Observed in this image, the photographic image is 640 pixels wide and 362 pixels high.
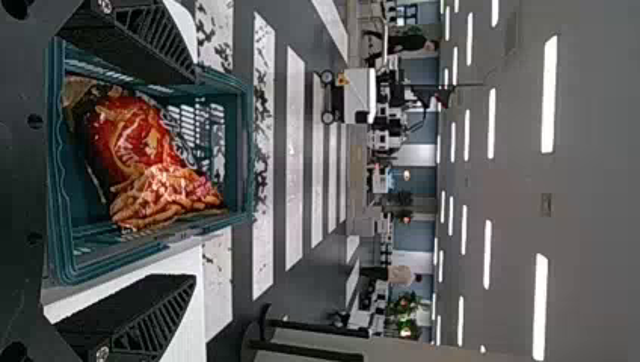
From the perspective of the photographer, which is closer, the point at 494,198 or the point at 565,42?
the point at 565,42

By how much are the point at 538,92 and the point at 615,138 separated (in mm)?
1677

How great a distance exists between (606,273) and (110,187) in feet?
11.20

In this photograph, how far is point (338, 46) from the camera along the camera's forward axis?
5.60 metres

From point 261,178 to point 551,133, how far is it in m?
3.15

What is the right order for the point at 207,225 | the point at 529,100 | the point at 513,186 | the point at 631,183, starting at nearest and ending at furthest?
1. the point at 207,225
2. the point at 631,183
3. the point at 529,100
4. the point at 513,186

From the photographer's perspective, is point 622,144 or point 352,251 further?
point 352,251

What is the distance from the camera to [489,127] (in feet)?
19.71

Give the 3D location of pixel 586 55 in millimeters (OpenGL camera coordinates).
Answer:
(2416, 1132, -2943)

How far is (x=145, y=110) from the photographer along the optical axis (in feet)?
1.37

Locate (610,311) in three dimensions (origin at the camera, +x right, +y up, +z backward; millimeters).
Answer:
(2236, -1020, -2503)

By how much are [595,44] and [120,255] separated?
12.474 ft

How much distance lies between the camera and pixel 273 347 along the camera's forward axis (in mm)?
2399

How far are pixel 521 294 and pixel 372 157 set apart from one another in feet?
20.11

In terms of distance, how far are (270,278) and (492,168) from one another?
15.648 feet

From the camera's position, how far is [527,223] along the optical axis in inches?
164.79

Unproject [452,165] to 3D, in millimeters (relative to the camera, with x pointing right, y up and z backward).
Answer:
(4302, 467, -10662)

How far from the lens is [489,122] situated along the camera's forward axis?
6.02 m

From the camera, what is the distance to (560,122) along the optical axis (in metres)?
3.36

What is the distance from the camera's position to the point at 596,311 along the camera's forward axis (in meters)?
2.67

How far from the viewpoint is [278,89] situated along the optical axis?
3.00 meters

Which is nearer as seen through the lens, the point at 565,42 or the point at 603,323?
the point at 603,323

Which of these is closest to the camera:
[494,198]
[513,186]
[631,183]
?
[631,183]
